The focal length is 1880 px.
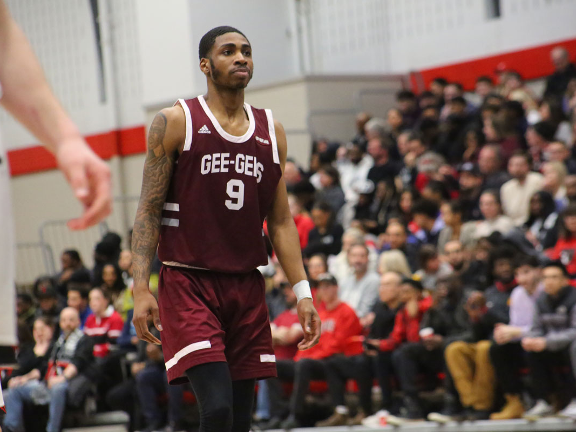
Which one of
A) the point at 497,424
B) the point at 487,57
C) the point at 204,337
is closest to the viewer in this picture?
the point at 204,337

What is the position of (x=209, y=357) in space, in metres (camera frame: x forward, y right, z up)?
(7.88, -0.33, -0.59)

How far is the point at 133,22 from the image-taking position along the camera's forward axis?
113 feet

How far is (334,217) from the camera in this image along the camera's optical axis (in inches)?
865

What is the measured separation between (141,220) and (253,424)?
10.3 metres

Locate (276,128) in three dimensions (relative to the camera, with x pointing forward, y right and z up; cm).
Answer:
(887, -5, 41)

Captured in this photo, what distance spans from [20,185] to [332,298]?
69.7ft

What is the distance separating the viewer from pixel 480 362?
1547cm

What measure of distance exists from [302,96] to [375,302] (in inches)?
468

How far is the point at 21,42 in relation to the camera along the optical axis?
14.3ft

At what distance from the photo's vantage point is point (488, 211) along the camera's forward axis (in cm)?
1836

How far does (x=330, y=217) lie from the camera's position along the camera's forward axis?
70.9 ft

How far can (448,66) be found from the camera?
28.7 m

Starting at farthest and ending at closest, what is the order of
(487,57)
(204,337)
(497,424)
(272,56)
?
(272,56)
(487,57)
(497,424)
(204,337)

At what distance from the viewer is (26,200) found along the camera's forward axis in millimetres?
37661

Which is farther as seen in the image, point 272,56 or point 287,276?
point 272,56

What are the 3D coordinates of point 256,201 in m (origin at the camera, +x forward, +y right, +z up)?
(8.49, -0.14, 0.06)

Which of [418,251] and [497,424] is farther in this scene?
[418,251]

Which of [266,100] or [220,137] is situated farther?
[266,100]

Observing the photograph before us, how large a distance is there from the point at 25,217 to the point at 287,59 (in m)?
7.06

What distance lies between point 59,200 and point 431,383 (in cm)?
2097

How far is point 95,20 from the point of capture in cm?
3567

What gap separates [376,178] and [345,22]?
30.1 ft
